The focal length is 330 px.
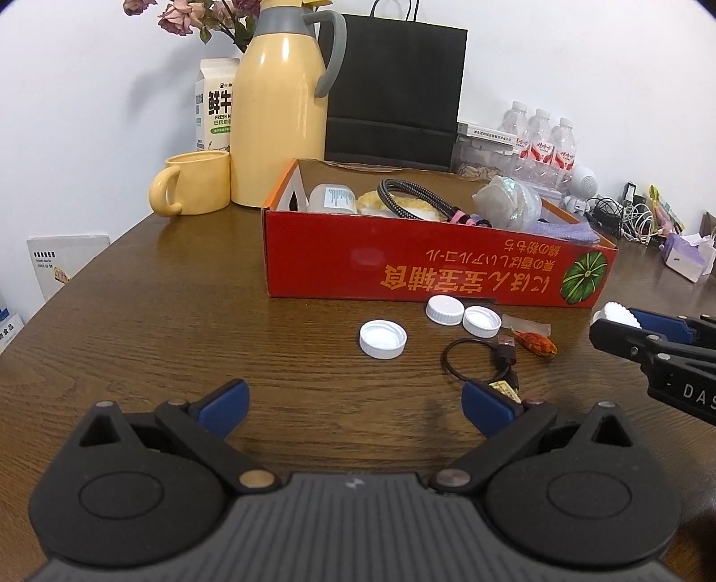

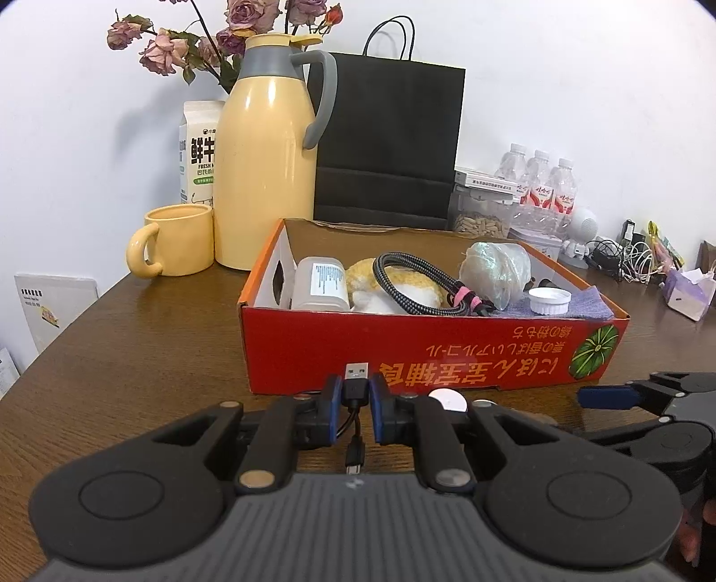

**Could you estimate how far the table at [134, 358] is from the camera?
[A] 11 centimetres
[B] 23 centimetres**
B

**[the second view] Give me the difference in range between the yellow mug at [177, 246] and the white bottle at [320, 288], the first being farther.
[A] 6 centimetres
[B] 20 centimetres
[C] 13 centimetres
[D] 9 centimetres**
C

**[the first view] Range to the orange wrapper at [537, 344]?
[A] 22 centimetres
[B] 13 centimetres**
A

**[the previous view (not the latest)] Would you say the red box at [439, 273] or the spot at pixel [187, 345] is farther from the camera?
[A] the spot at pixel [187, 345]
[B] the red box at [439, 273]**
B

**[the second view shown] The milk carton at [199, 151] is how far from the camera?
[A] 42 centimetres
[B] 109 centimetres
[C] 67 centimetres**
A

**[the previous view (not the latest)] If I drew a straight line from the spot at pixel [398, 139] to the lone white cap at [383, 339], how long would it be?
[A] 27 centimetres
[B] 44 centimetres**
B

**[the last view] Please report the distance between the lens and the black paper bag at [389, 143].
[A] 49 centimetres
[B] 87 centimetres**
A

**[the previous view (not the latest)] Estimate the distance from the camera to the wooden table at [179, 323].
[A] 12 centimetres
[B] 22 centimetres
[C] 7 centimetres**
B

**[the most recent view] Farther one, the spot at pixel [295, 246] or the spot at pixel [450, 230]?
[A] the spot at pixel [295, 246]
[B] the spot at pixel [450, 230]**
B

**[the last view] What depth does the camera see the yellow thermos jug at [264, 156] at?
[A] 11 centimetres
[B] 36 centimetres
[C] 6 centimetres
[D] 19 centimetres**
B

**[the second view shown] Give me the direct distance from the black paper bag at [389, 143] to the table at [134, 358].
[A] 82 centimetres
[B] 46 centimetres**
B

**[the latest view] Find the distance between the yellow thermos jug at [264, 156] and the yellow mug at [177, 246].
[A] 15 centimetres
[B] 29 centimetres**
A

